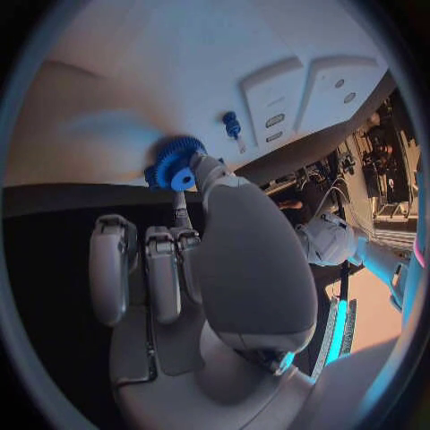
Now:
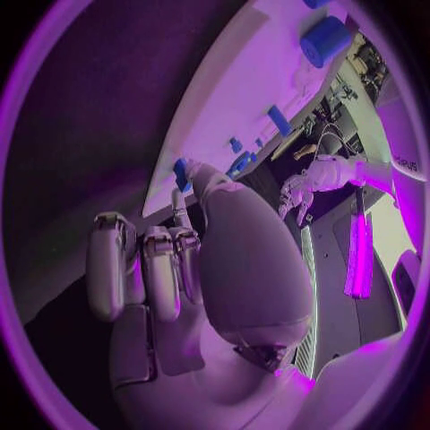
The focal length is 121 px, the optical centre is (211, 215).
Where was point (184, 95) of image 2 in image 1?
out of view
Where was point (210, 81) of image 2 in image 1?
out of view
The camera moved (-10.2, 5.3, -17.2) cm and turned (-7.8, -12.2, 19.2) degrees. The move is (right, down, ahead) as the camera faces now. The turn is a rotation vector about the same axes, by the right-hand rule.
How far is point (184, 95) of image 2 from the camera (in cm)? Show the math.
In image 1: out of view, so can't triangulate
Estimated depth ≈ 7.0 cm
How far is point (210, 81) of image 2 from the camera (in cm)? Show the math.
In image 1: out of view, so can't triangulate
Estimated depth ≈ 5.9 cm
